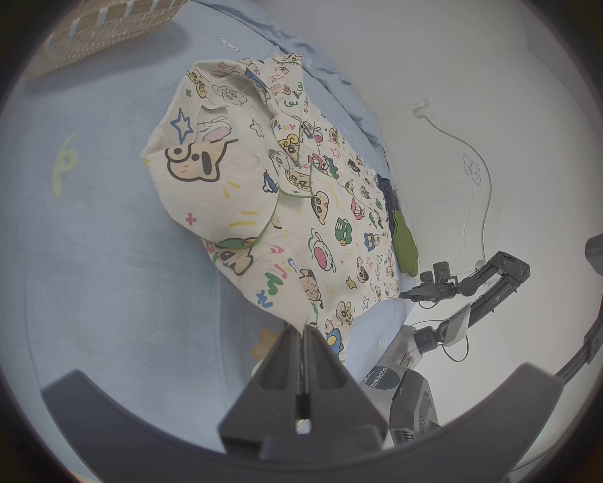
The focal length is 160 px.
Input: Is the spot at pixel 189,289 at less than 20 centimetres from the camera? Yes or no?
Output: yes
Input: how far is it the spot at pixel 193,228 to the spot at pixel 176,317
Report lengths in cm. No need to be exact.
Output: 6 centimetres
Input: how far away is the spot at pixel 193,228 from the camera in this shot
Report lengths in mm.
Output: 96 millimetres
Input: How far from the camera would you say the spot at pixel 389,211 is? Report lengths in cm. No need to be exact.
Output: 55 centimetres
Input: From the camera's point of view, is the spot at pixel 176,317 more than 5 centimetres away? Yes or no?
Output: yes
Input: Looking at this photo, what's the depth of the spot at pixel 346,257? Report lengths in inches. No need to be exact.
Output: 10 inches
